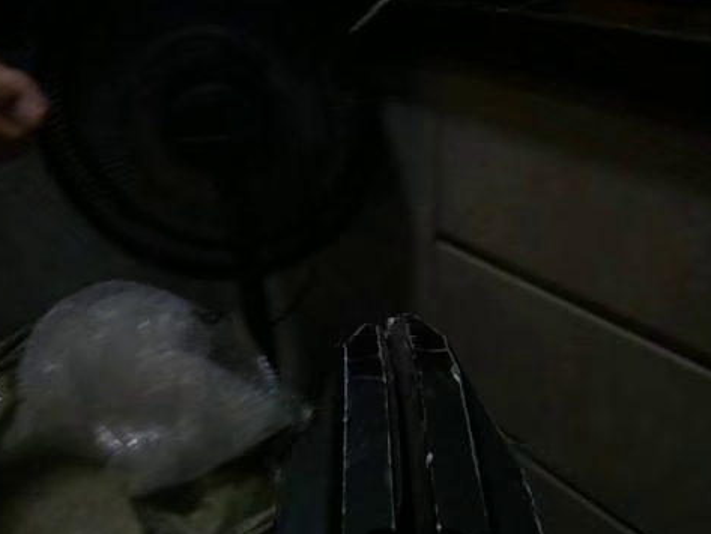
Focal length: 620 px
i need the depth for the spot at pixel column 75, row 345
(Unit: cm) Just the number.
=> 77.3
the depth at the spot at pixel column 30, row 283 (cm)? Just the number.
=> 89.5
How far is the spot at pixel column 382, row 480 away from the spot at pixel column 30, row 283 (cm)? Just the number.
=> 95.5
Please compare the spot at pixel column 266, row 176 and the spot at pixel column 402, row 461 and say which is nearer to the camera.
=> spot at pixel column 402, row 461
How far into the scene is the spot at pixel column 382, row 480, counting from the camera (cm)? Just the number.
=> 7.1
